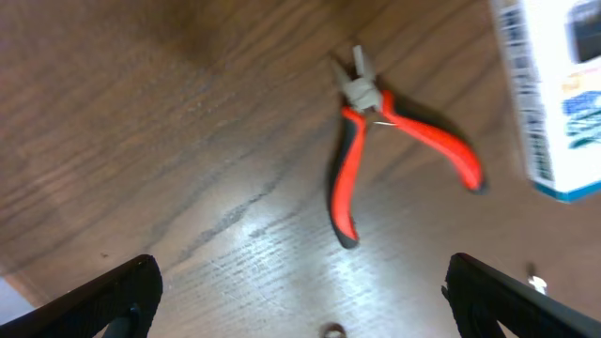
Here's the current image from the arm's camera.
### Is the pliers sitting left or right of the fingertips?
right

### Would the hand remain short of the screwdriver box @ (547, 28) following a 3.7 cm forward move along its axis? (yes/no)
yes

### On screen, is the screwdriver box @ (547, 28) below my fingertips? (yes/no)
no

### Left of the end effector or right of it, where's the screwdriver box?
right

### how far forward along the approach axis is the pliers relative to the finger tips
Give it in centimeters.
about 7.8 cm

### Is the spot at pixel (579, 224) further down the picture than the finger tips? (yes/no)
no

